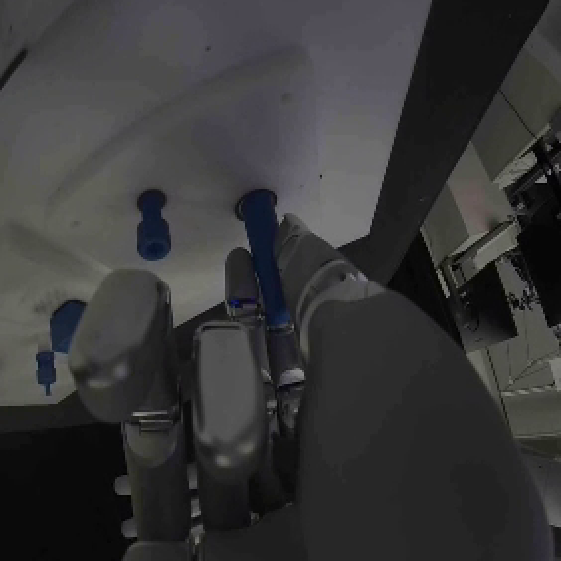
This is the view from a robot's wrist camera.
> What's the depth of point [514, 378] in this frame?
2721 mm
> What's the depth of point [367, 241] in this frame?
256 mm
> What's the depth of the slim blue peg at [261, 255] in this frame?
136 mm
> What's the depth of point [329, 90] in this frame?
101 mm
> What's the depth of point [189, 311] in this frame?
223 mm
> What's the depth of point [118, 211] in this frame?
105 mm
